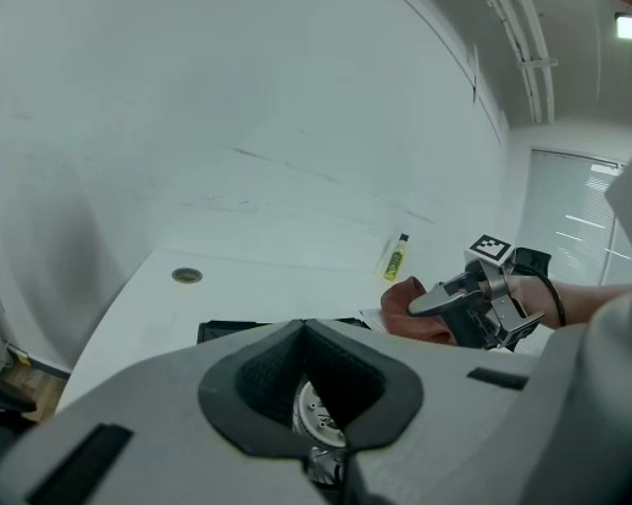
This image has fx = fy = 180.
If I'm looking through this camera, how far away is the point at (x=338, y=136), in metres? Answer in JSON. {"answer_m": 0.524}
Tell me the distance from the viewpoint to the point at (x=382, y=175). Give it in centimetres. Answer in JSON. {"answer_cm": 66.1}
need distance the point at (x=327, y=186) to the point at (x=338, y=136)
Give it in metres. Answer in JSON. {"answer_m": 0.170}
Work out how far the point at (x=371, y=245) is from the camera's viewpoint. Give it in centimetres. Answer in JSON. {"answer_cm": 76.5}
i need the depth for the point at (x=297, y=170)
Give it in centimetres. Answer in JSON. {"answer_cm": 50.9}
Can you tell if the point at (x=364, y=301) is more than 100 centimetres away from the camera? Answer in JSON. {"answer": false}
